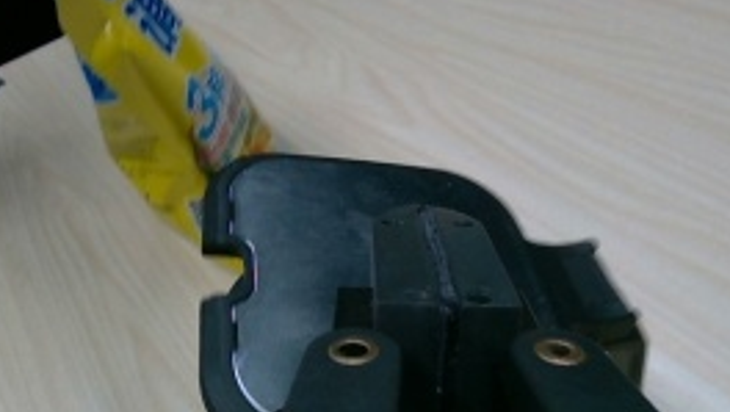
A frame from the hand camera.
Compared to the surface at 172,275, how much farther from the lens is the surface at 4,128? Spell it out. Twelve centimetres
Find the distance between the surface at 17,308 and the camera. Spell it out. Twenty-eight centimetres
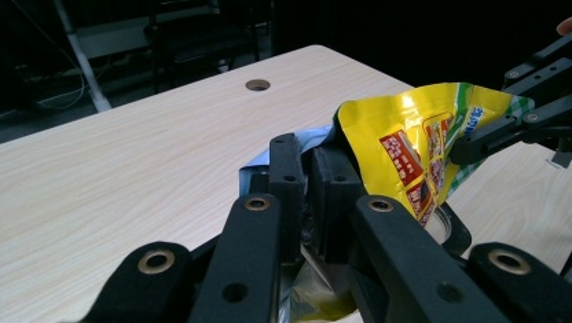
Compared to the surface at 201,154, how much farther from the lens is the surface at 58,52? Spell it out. One hundred seventeen centimetres
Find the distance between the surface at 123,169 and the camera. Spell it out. Forty-one centimetres
